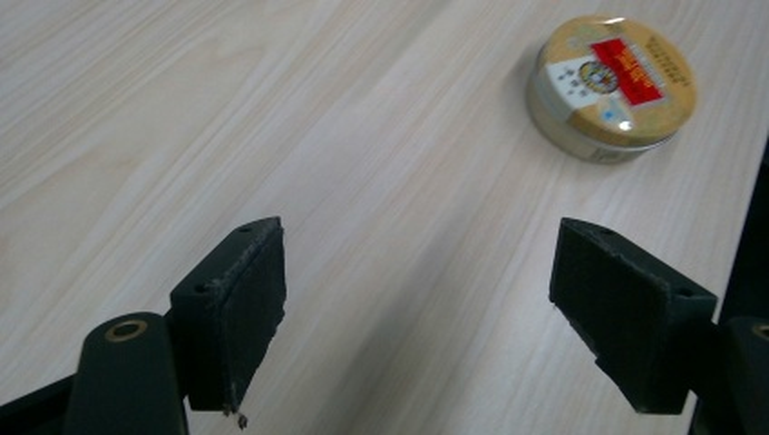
**Question:** Would shoving the round tin at column 612, row 89 leftward bring it closer to the middle of the picture?
**Answer:** yes

**Question:** If the goal is to get the round tin at column 612, row 89 farther from the photo's vertical midline, should I tap its left or right side?
**Answer:** left

